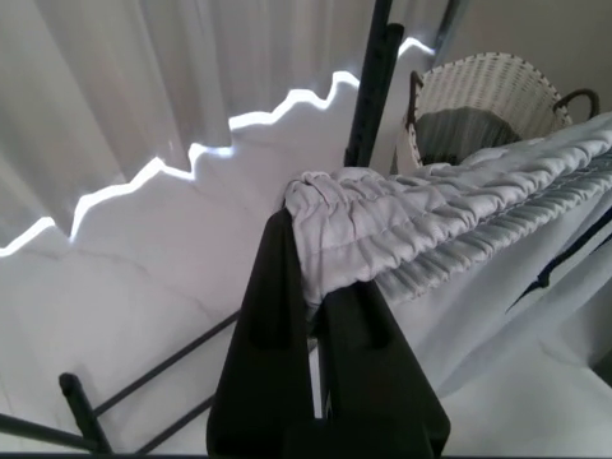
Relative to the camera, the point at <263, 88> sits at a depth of 55.7 inches.
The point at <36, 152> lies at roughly 40.9 inches from the camera.
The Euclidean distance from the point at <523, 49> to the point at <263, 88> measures 33.3 inches.
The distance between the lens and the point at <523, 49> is 54.1 inches.
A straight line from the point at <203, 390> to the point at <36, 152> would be 30.4 inches long.
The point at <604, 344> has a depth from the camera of 44.0 inches.
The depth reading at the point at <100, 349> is 40.7 inches.
